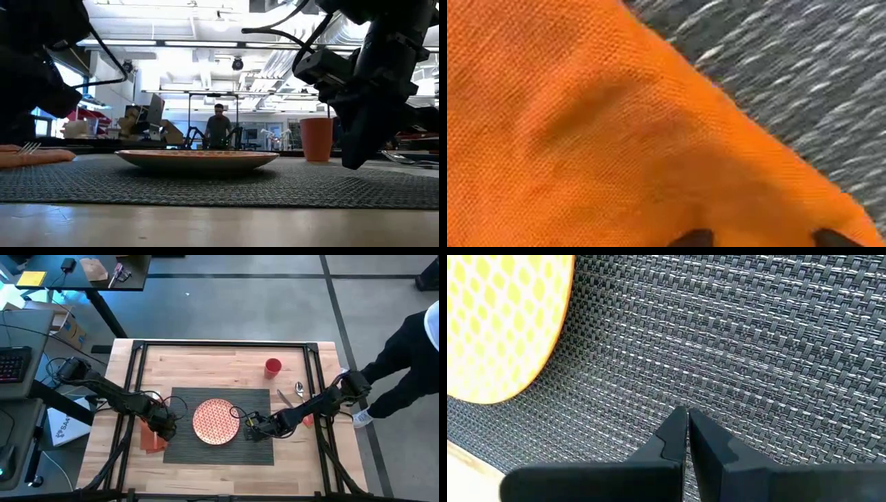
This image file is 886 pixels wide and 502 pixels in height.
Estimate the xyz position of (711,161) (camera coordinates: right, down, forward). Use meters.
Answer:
(0.009, 0.008, 0.097)

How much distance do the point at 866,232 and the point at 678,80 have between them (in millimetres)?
64

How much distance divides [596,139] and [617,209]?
0.017 meters

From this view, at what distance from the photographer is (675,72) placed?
9.0 cm

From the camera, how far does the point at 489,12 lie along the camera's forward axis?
8.5cm

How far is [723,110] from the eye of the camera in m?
0.093

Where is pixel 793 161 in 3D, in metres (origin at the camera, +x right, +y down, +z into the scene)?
(0.027, 0.008, 0.100)

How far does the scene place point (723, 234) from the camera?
0.346 feet

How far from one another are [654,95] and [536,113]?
0.072 ft

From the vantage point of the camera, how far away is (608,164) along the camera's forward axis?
97 millimetres

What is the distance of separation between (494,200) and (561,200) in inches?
0.51

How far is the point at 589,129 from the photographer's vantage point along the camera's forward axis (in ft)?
0.308

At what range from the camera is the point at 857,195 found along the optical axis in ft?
0.365

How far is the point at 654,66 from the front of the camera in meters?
0.089

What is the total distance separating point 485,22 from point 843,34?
67 millimetres

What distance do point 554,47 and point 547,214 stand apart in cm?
3.5

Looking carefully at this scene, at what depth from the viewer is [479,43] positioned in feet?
0.283

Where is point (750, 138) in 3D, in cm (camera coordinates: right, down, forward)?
(1.7, 0.3, 9.6)
